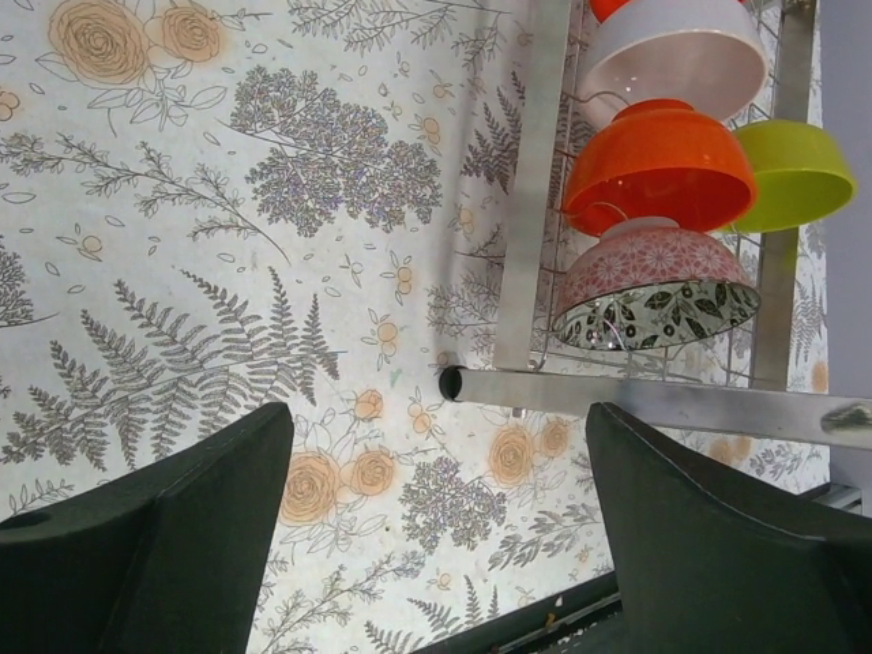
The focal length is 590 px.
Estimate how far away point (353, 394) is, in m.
0.34
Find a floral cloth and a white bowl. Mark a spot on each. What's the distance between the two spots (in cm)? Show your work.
Floral cloth: pixel (190, 183), depth ~ 28.5 cm
White bowl: pixel (675, 48), depth ~ 32.4 cm
Offset in the image plane ~ 26.7 cm
Depth offset = 32.4 - 28.5 = 3.9 cm
Distance = sqrt(offset in the image plane**2 + depth offset**2) = sqrt(26.7**2 + 3.9**2) = 27.0 cm
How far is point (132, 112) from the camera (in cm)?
27.1
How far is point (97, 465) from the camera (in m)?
0.26
